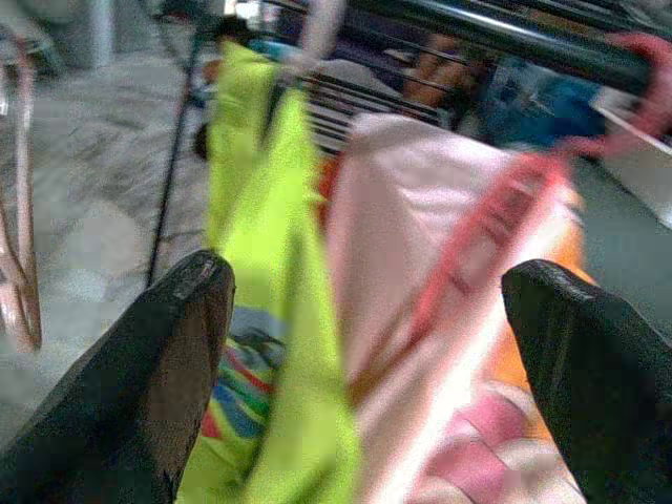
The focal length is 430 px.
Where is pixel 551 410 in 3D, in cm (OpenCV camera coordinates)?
(4.2, 3.2, 8.2)

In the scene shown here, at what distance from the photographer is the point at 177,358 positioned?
0.069 m

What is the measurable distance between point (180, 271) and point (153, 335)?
2.2 centimetres

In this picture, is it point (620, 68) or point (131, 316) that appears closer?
point (131, 316)

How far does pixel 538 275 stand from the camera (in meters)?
0.090

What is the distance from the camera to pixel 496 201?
10.43 inches

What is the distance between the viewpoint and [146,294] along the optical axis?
77 millimetres

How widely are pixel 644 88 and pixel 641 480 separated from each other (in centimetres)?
22.4

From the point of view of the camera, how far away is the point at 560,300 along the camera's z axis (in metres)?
0.080

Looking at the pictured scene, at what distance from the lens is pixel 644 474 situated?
6.3cm

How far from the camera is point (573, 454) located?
3.00 inches

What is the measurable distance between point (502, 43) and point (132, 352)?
0.220m

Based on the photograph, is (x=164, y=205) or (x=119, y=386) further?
(x=164, y=205)

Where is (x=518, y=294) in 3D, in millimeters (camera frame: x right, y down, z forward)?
(41, 10, 96)

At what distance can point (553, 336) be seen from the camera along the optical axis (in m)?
0.081

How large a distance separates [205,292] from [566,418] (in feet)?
0.236

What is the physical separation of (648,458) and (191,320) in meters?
0.075

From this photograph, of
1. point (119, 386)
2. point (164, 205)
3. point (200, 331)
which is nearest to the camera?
point (119, 386)

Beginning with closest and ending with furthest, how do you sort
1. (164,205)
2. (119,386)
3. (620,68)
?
1. (119,386)
2. (620,68)
3. (164,205)

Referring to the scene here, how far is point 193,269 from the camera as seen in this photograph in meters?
0.087

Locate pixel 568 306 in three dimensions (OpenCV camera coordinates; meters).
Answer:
(0.043, 0.011, 0.078)
